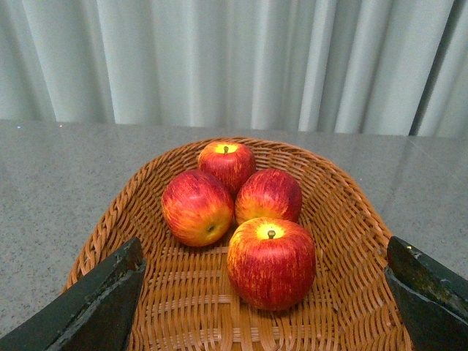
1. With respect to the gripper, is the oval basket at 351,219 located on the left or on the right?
right
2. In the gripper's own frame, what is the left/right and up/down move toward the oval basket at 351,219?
right by 4.0 inches, then down by 4.1 inches
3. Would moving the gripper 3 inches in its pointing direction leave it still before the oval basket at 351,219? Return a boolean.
true
